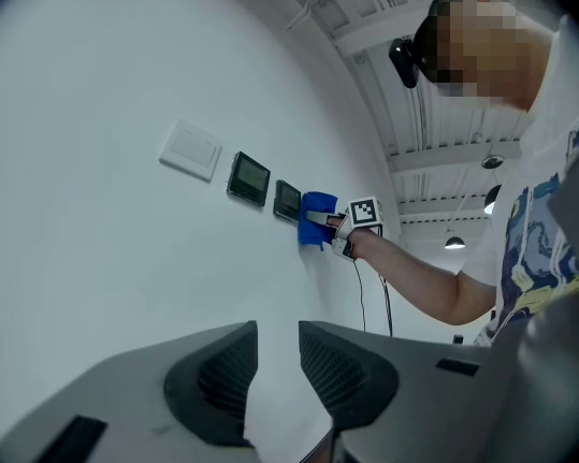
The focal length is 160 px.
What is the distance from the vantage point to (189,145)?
0.712ft

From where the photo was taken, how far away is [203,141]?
0.23 meters

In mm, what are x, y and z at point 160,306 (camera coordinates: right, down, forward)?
(-176, 102, 169)

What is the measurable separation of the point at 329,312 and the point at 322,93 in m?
1.02

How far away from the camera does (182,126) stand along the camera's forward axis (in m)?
0.21

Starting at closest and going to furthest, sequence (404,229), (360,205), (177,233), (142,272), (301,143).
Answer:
1. (142,272)
2. (177,233)
3. (360,205)
4. (301,143)
5. (404,229)

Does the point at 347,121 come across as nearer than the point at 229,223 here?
No

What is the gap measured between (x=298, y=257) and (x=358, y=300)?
522 mm

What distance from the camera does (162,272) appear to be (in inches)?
7.11

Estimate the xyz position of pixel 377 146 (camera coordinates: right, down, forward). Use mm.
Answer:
(1033, -995, 1690)

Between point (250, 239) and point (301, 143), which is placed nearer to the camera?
point (250, 239)

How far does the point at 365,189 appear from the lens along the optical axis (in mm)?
996

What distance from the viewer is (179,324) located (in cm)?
18.4

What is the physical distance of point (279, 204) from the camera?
0.36m

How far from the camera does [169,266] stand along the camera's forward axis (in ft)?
0.62

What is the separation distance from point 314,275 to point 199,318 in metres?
0.32

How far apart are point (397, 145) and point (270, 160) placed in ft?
9.20
